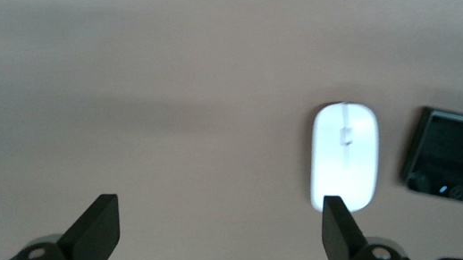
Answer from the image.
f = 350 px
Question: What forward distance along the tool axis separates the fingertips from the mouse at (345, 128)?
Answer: 14.1 centimetres

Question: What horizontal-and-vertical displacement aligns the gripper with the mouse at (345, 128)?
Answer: right 10.1 centimetres; up 1.0 centimetres

